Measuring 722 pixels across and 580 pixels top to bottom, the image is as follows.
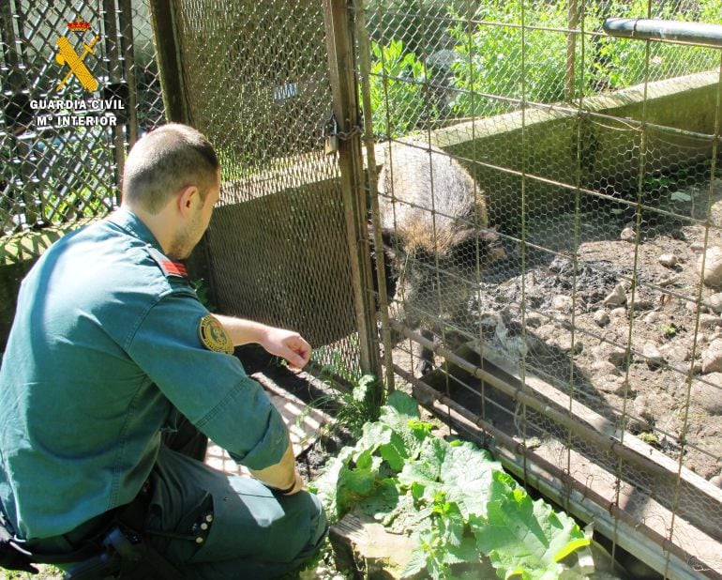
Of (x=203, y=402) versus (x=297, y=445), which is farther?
(x=297, y=445)

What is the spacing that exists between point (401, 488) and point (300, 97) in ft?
6.18

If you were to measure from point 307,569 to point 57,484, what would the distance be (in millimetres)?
1099

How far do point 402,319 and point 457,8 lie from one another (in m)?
5.31

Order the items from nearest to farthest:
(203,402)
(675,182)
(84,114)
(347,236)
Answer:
(203,402), (347,236), (84,114), (675,182)

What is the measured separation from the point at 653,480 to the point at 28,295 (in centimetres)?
230

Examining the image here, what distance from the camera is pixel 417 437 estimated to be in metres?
3.29

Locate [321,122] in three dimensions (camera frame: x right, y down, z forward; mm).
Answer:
(-187, -785, 3529)

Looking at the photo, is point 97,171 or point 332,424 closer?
point 332,424

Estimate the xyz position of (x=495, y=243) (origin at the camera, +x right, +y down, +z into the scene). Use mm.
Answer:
(956, -330, 5344)

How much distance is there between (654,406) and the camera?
3531mm

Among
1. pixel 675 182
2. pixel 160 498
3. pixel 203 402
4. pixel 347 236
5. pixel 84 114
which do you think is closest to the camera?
pixel 203 402

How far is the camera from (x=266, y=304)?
460cm

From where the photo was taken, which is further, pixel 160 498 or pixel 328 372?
pixel 328 372

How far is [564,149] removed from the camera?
6.28 m

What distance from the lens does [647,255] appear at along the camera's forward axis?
17.6 feet

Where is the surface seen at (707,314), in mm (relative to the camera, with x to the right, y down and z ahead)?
(1990, 143, 4320)

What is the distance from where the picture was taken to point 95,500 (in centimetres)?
231

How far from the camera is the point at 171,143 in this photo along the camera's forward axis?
7.88 ft

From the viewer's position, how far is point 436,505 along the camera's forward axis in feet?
9.39

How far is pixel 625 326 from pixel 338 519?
6.99 feet

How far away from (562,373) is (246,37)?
2389mm

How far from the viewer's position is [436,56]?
7.48 meters
